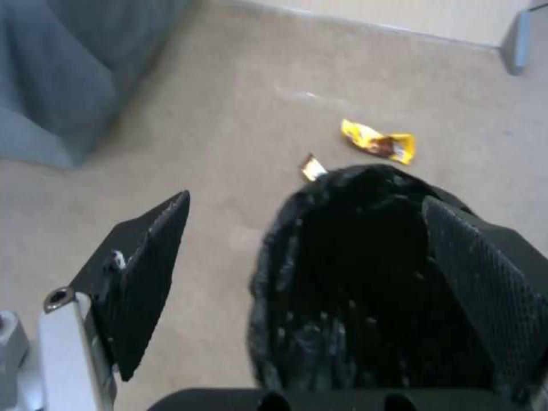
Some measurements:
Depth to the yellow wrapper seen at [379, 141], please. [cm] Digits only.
69.5
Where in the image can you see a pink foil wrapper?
Not in view
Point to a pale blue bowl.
Pale blue bowl not visible
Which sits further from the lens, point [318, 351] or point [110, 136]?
point [110, 136]
